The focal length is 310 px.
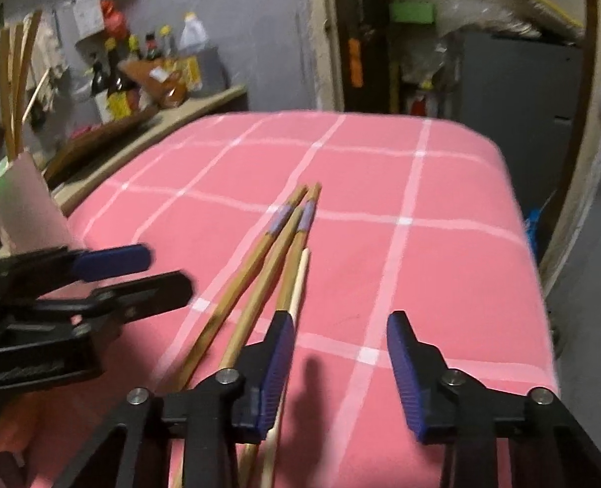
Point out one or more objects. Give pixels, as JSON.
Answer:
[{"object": "white holder", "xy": [26, 207]}]

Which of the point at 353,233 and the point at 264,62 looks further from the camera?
the point at 264,62

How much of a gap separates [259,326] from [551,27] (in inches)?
48.45

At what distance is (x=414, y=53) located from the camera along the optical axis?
1485 mm

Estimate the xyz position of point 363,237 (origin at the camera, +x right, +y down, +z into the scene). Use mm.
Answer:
(43, -4, 205)

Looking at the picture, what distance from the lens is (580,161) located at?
0.516 metres

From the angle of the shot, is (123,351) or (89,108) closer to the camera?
(123,351)

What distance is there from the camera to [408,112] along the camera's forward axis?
63.38 inches

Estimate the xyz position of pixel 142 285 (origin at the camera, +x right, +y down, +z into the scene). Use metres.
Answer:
(-0.074, 0.019, 0.128)

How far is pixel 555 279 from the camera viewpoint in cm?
71.7

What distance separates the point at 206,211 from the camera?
261mm

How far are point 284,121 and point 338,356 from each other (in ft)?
1.052

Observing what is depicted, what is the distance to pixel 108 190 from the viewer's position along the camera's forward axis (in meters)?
0.332

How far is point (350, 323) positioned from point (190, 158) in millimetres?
290

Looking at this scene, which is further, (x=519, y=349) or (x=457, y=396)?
(x=519, y=349)

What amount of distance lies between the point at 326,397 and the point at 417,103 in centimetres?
166.7

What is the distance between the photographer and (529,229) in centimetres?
88.1

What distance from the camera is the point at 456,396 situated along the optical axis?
6.5 cm
